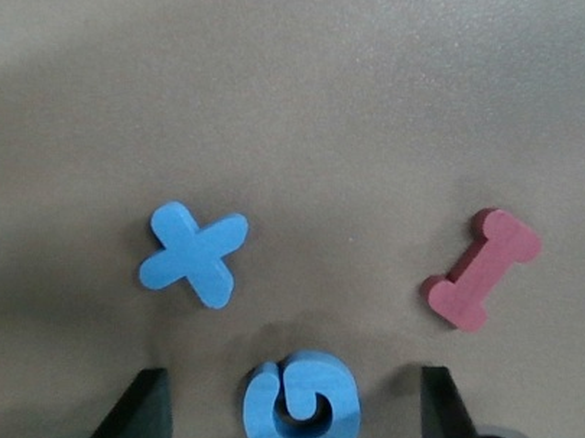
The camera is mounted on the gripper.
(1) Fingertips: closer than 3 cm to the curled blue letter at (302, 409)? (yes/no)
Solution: yes
